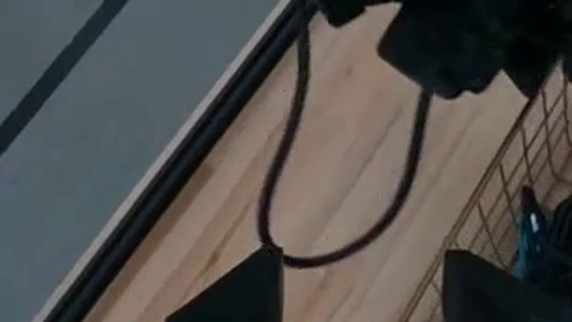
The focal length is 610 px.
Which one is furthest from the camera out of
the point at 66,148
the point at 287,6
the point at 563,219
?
the point at 66,148

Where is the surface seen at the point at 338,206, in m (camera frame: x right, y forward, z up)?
(0.045, 0.512, -0.039)

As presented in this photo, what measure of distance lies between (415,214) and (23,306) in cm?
129.1

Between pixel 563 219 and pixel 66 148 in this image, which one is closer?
pixel 563 219

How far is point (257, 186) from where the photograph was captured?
53.8 centimetres

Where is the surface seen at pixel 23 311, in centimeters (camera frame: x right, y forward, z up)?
(-63.6, 149.6, -36.8)

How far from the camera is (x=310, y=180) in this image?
0.53m

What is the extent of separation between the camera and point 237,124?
1.856 ft

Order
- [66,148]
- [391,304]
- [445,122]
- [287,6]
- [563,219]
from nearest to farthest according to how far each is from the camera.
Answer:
[563,219], [391,304], [445,122], [287,6], [66,148]

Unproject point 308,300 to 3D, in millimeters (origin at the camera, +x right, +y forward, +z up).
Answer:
(19, 489, -113)

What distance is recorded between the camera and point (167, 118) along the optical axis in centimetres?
160.8

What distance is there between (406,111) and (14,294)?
4.309 ft

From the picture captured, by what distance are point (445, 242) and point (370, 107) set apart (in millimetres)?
139

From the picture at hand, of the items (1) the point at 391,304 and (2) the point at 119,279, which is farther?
(2) the point at 119,279

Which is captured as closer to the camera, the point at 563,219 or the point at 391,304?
the point at 563,219

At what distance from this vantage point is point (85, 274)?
0.53 m

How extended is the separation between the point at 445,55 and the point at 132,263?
343 millimetres

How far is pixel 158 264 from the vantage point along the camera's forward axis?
0.53 metres

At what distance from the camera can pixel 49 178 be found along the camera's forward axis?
1.63 metres

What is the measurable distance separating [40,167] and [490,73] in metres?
1.53

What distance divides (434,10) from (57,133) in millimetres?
1524

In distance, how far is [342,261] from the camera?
0.49 metres

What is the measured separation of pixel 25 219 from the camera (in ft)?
5.24
